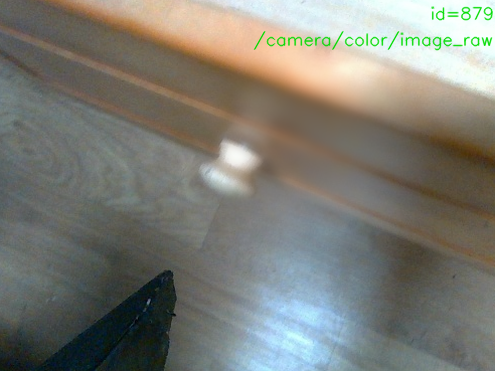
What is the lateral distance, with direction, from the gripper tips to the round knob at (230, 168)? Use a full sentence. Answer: The arm's lateral step to align the jaws with the round knob at (230, 168) is 3.6 centimeters to the left.
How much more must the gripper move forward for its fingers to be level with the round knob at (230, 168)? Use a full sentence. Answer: Ignoring sideways offset, the round knob at (230, 168) is ahead of the fingertips along the tool axis by 6.6 centimeters.
